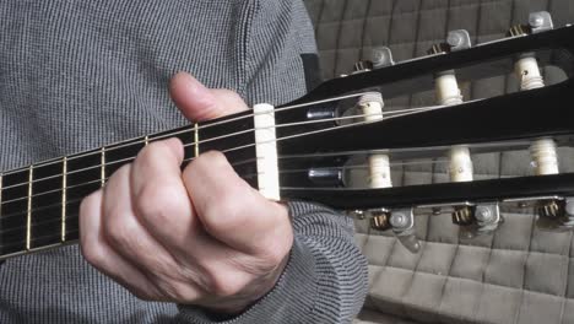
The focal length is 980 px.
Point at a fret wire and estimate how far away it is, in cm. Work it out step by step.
Pixel: (64, 199)
Opposite edges: (63, 241), (65, 157)
Apparent size = √((65 - 63)² + (241 - 157)²) = 84 px
Real size ≈ 5.4 cm
Depth = focal length · real size / apparent size = 980 · 5.4 / 84 = 63.0 cm
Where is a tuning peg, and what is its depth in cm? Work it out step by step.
Pixel: (477, 219)
Opposite edges: (453, 221), (502, 217)
Apparent size = √((502 - 453)² + (221 - 217)²) = 49 px
Real size ≈ 2.5 cm
Depth = focal length · real size / apparent size = 980 · 2.5 / 49 = 50.0 cm
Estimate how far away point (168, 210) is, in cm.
51.2
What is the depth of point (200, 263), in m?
0.530
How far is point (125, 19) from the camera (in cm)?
76.4
